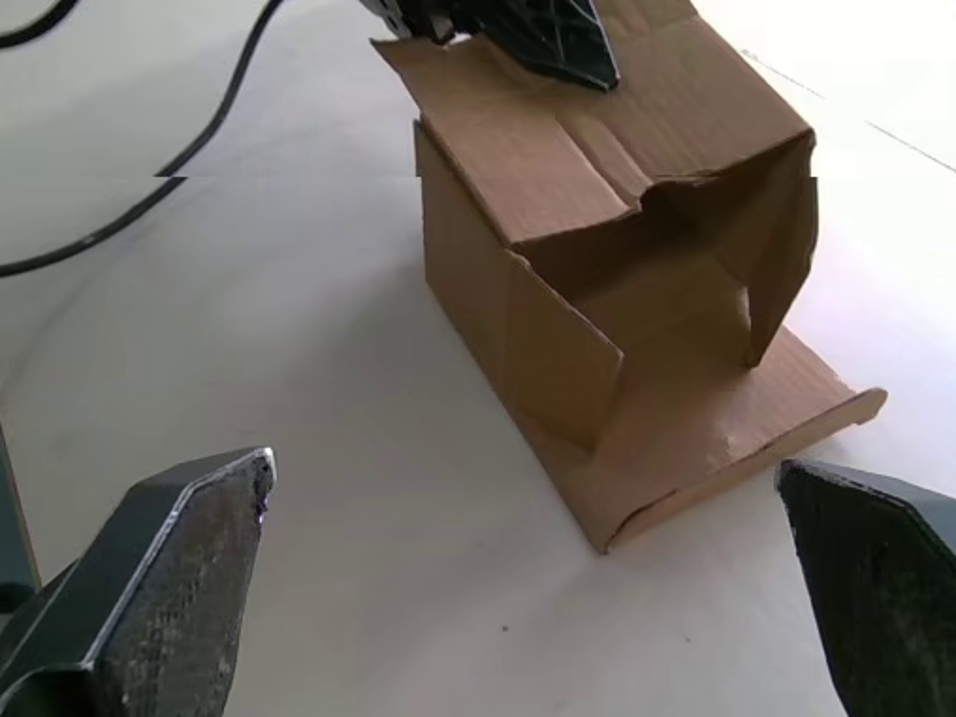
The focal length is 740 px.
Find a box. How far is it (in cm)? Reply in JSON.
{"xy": [687, 264], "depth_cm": 25.7}
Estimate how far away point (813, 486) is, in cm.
9.4
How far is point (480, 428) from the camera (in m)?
0.238
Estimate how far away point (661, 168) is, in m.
0.205
